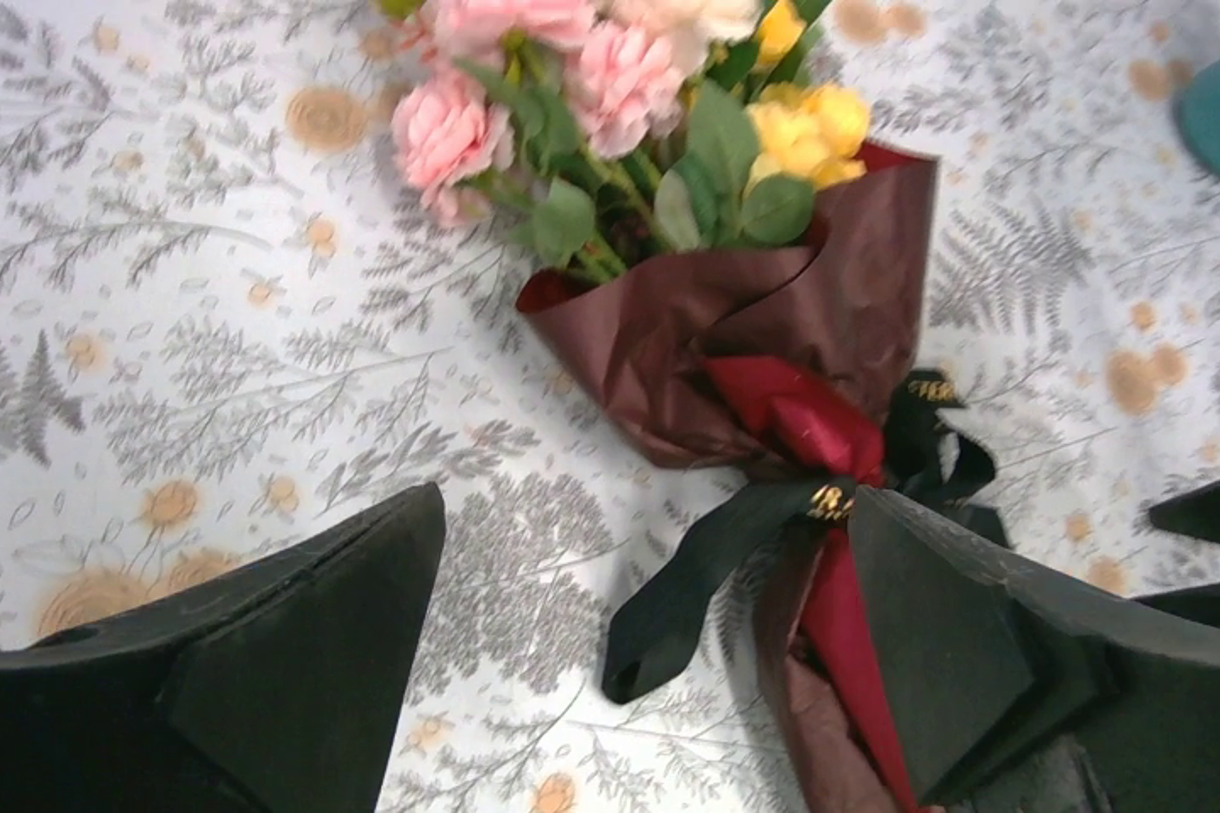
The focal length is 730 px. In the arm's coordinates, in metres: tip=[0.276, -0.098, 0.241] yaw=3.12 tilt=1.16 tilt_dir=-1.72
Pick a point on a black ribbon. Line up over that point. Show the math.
Black ribbon: pixel (654, 630)
Going straight down, the gripper lands at: (520, 570)
Offset right in the image ≈ 0.061 m
Offset up in the image ≈ -0.028 m
Image right, in the arm's axes = (cos(yaw), sin(yaw)) = (cos(3.12), sin(3.12)) = (-1.000, 0.022)
Image up, in the arm's axes = (-sin(yaw), cos(yaw)) = (-0.022, -1.000)
Move = offset right · image right + offset up · image up = 0.061 · (-1.000, 0.022) + (-0.028) · (-0.022, -1.000) = (-0.060, 0.029) m
Goal = tip + move = (0.276, -0.098) + (-0.060, 0.029) = (0.216, -0.069) m
Length of the move = √((-0.060)² + 0.029²) = 0.067 m
Lined up already (within 0.02 m)? 0.067 ≥ 0.02, so no
